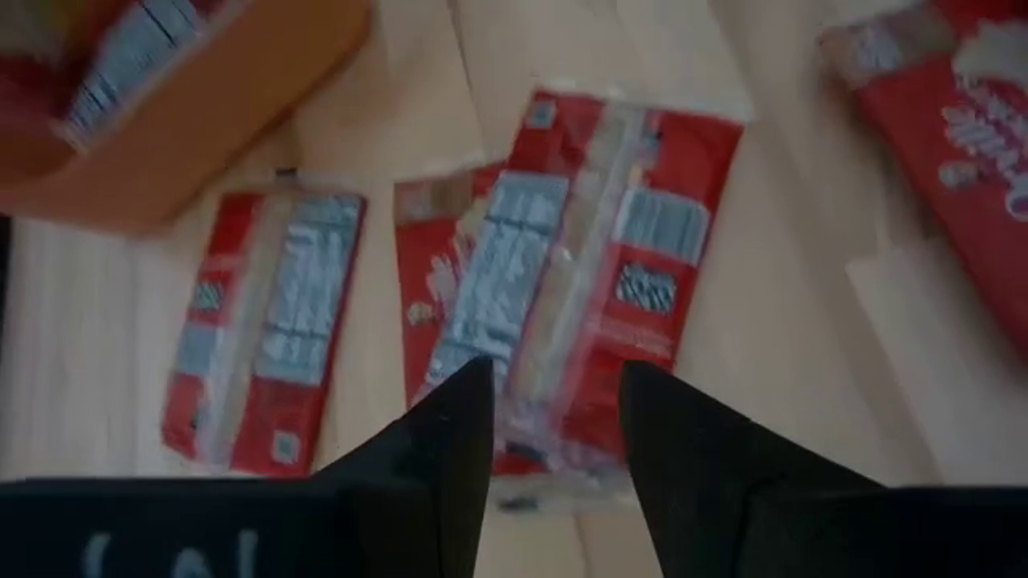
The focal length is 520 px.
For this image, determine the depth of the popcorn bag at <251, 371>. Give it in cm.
approximately 28.3 cm
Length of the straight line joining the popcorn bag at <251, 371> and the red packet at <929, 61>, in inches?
approximately 13.5 in
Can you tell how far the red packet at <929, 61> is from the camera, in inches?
approximately 7.9 in
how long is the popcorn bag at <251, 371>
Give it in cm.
approximately 16.1 cm
